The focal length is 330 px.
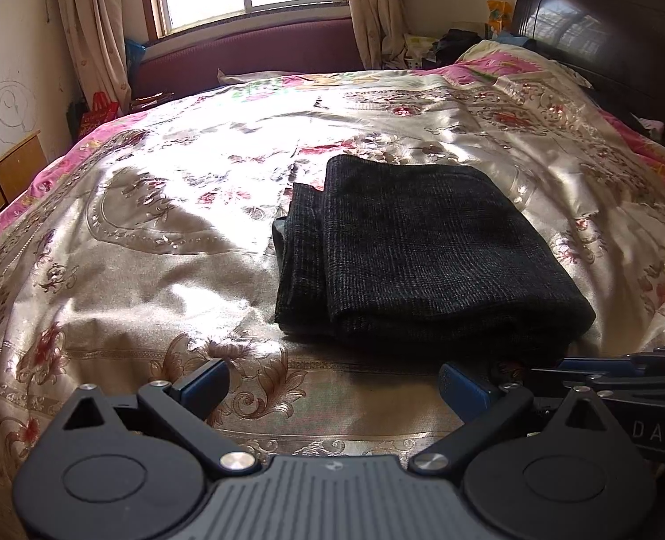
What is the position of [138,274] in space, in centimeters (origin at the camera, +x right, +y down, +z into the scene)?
(-20.8, 0.3, 31.4)

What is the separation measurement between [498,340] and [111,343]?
0.956 ft

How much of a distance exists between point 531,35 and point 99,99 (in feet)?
8.896

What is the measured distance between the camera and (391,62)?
1.976 meters

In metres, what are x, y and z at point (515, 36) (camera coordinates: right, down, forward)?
(0.857, -1.119, 1.094)

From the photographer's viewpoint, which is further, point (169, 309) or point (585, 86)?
point (585, 86)

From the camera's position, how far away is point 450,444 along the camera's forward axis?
6.3cm

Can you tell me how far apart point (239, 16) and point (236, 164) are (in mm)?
2175

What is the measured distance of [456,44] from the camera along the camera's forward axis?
1382 millimetres

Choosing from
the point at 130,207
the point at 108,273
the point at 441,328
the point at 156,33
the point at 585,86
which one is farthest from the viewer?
the point at 156,33

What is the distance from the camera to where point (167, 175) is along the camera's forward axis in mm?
502

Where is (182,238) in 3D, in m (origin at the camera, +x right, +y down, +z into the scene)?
(-0.169, -0.037, 0.347)

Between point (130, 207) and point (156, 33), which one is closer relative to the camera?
point (130, 207)

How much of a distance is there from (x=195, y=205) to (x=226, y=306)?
0.650 feet

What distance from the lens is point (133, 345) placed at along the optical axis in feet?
0.712

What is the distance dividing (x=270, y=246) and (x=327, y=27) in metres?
2.266

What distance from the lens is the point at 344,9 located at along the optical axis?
1.818 meters

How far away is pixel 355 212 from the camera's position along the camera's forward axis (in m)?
0.258

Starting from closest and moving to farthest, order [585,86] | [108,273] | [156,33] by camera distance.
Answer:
[108,273], [585,86], [156,33]

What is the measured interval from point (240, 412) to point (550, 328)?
219 millimetres

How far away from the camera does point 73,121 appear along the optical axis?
70.79 inches

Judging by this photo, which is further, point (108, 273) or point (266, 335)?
point (108, 273)

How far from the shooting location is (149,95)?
191.7cm
